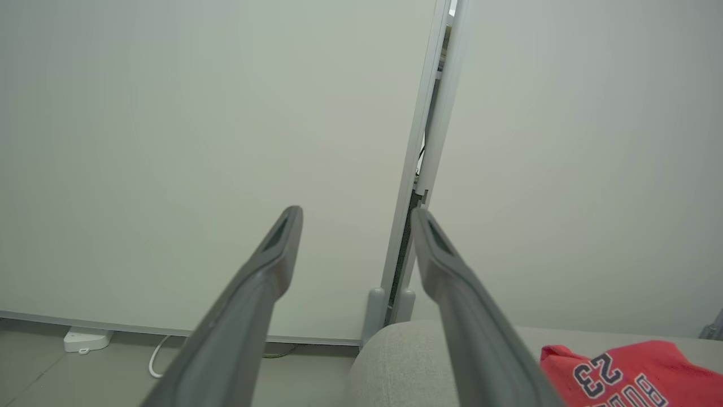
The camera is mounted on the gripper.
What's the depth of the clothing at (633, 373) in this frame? 0.212 m
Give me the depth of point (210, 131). 0.541 m
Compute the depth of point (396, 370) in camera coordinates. 0.343 m
